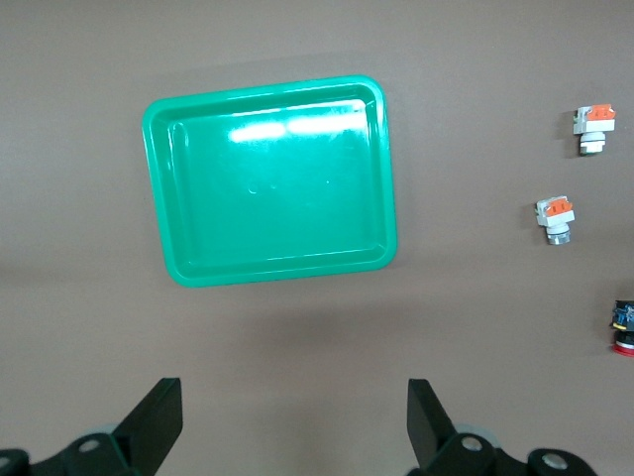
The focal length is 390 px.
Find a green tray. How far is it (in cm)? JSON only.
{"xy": [272, 178], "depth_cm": 55.7}
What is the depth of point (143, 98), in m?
0.54
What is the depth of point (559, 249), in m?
0.57
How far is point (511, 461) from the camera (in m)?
0.10
